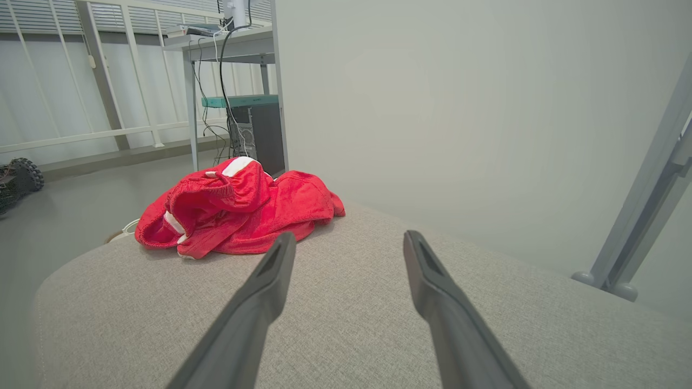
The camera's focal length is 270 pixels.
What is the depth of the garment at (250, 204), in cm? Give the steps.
Physical size ~ 26.2 cm
Edges: (138, 242), (322, 181)
Size in pixels = sqrt((322 - 138)**2 + (242 - 181)**2) = 194 px
Depth = focal length * physical size / size in pixels = 270 * 26.2 / 194 = 36.5 cm
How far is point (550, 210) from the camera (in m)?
0.532
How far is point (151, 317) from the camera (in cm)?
26.5
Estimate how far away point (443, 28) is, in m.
0.556
